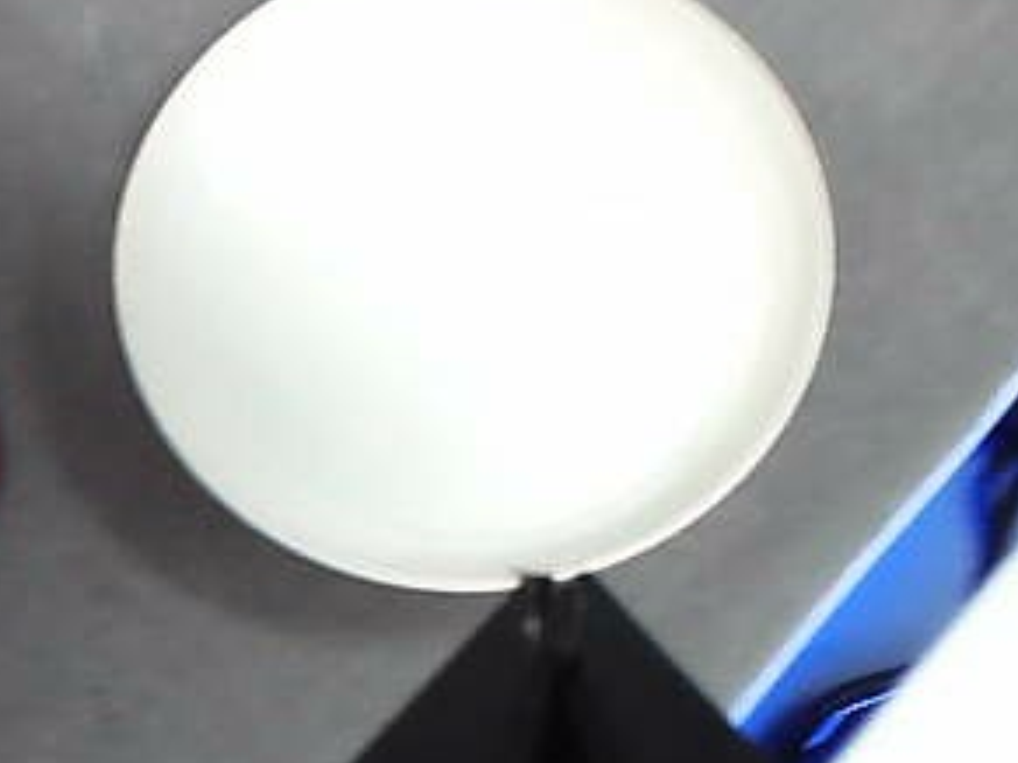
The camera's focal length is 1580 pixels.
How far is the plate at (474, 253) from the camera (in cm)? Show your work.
True span: about 20.3 cm
Opposite edges: (117, 266), (834, 266)
Apparent span = 834 - 117 = 717 px
Distance = focal length * true span / apparent span = 1580 * 20.3 / 717 = 44.7 cm
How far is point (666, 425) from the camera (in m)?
0.437
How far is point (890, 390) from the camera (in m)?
0.451
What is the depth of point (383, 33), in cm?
48.3
